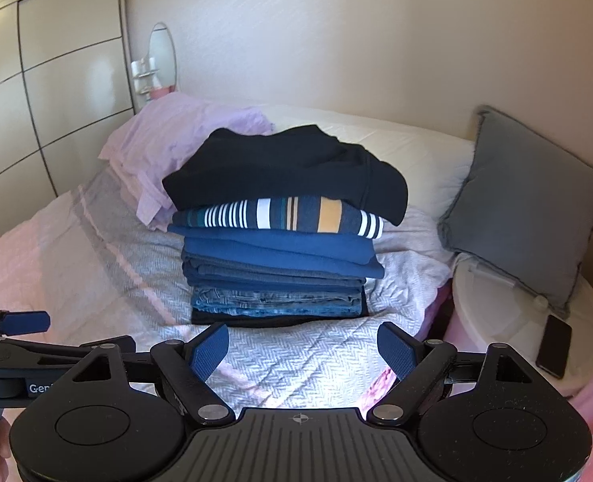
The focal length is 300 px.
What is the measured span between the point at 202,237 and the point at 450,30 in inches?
32.05

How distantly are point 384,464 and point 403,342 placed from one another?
68mm

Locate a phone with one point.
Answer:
(554, 351)

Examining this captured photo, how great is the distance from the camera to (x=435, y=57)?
0.647 metres

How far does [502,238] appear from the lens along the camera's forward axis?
1.897ft

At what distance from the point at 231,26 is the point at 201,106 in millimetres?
511

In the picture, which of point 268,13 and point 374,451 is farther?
point 268,13

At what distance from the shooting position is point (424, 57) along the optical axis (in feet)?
2.202

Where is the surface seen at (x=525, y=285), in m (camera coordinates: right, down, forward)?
(0.555, 0.101, 0.555)

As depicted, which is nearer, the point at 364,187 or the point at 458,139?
the point at 364,187

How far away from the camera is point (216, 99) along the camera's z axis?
4.472 feet

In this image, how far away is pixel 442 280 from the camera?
0.591 m

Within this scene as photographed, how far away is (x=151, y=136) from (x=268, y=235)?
0.706 m

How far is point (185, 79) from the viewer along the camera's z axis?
1.460 metres

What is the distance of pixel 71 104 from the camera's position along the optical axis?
1.546 metres

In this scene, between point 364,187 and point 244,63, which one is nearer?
point 364,187

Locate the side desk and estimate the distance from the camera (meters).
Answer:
(512, 318), 0.496 meters

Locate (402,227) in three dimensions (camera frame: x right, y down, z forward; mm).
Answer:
(240, -32, 641)

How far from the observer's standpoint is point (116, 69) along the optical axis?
5.550 feet
